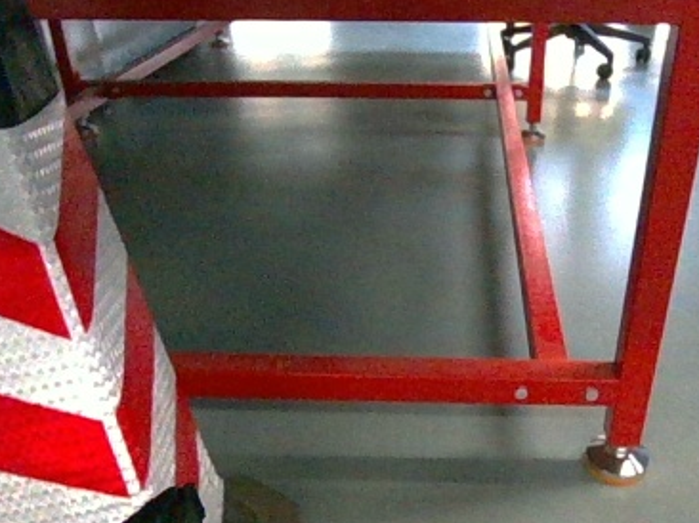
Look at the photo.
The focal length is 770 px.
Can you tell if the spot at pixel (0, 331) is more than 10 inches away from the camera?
yep

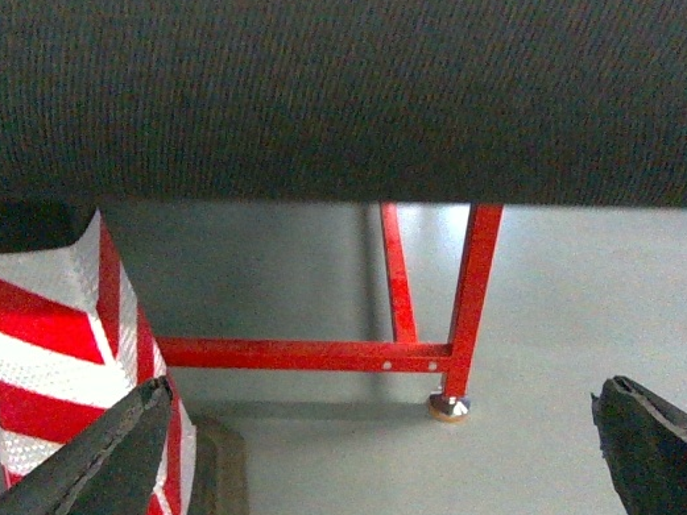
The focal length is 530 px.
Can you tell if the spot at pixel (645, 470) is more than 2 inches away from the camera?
yep

